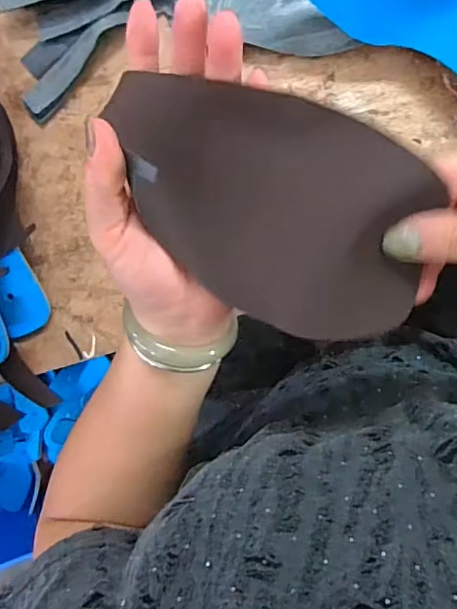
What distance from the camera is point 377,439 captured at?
310mm

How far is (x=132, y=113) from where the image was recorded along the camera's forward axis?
26.7cm

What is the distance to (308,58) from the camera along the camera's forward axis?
412 mm

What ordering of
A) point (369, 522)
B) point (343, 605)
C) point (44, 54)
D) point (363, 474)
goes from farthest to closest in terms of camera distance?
point (44, 54) > point (363, 474) > point (369, 522) > point (343, 605)

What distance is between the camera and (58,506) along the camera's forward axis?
38.0 cm

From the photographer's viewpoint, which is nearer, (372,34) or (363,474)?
(363,474)

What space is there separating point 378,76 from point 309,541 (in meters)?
0.35

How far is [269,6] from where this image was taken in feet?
1.32

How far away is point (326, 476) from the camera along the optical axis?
287 millimetres

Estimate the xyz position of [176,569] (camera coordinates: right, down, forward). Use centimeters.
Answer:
(-2.5, 13.0, 25.3)

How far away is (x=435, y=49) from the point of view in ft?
1.21

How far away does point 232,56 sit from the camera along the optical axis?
227 mm

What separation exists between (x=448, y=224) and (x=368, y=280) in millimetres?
46

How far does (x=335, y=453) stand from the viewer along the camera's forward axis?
0.30 metres

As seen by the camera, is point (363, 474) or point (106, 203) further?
point (363, 474)

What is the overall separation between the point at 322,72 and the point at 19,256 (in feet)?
0.97

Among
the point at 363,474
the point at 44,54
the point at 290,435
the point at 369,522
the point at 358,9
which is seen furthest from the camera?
the point at 44,54

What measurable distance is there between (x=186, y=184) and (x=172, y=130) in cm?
2.8

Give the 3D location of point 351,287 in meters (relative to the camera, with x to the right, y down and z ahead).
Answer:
(0.062, -0.009, 0.250)

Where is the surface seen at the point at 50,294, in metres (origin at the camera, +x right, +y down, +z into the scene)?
(-0.155, -0.009, 0.452)

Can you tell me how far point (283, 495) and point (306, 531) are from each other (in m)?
0.02

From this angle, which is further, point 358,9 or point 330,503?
point 358,9

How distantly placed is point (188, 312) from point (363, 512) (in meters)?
0.14
